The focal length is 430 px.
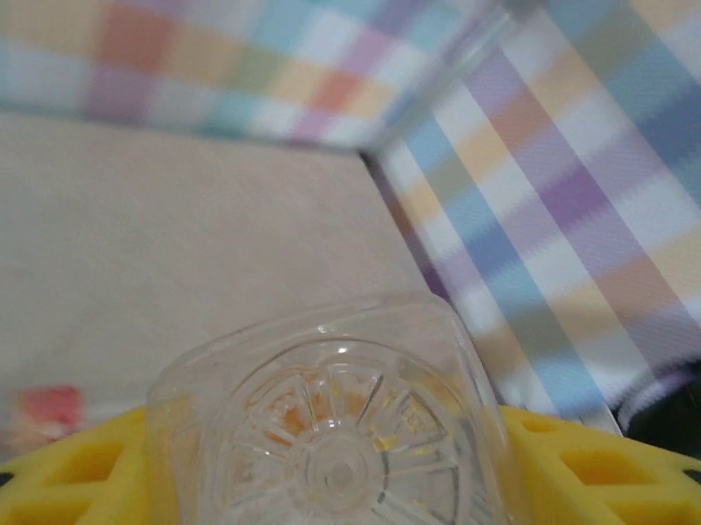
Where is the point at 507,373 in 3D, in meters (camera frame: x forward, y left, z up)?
(0.839, -0.320, -0.215)

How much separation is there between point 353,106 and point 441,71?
18.9cm

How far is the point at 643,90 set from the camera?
64.7 cm

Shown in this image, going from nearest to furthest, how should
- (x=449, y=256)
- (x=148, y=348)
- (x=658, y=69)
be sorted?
(x=148, y=348)
(x=658, y=69)
(x=449, y=256)

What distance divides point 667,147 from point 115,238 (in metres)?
0.78

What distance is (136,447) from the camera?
68 millimetres

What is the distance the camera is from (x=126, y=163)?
22.96 inches

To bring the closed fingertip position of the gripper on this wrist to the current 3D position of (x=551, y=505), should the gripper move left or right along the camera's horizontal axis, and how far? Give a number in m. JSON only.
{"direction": "right", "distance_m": 0.027}

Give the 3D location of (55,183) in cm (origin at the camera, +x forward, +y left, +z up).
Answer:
(50.9, 34.6, 9.7)

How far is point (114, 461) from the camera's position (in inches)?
2.72

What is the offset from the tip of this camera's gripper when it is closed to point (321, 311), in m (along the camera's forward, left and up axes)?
(0.569, 0.036, -0.037)

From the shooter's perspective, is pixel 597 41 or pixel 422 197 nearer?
pixel 597 41

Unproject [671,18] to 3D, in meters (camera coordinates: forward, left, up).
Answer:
(0.618, -0.474, 0.356)

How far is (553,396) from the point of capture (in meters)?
0.78

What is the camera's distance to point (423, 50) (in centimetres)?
78.0

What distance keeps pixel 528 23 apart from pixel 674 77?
25.6 centimetres

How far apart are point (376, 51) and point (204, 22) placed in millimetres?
302

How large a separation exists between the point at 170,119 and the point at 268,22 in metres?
0.21

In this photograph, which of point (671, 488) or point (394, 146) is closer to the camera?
point (671, 488)

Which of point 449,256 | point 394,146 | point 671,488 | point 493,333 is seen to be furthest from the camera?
point 394,146

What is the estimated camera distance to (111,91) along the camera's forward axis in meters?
0.58

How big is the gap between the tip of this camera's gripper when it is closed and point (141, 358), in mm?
441

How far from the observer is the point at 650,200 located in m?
0.65

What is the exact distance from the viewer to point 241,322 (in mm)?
567

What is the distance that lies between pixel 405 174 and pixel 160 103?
1.749 feet

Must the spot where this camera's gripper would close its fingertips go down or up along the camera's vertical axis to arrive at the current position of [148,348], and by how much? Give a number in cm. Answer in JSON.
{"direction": "down", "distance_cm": 5.9}
